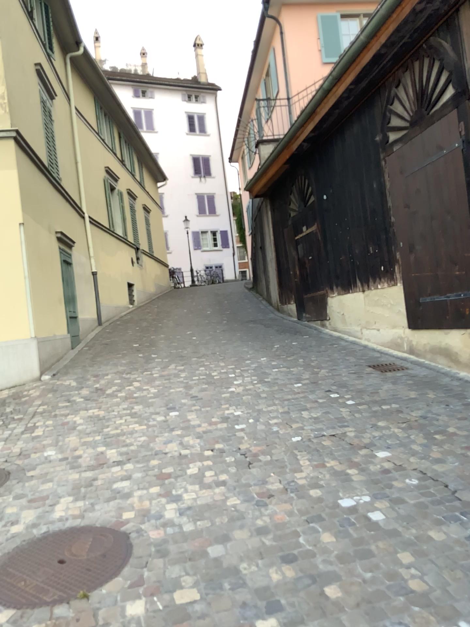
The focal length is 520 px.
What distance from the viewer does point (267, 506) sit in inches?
124

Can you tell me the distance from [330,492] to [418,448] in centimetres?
95

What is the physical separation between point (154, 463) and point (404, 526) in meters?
1.97

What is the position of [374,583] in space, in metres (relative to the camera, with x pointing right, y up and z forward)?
(0.63, -1.23, 2.36)

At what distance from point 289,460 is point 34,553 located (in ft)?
5.93

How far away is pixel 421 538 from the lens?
2684mm

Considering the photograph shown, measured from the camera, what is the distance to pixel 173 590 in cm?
241

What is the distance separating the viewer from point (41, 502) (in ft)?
11.5

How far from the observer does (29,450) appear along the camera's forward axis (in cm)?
462

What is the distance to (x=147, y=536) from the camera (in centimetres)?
293

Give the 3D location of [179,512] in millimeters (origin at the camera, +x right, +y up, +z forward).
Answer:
(-351, -1226, 3184)

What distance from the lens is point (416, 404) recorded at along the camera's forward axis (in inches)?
194

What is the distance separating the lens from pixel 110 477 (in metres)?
3.82

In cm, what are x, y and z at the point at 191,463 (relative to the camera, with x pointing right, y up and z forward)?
(-34, -115, 396)

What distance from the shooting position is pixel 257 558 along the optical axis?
103 inches
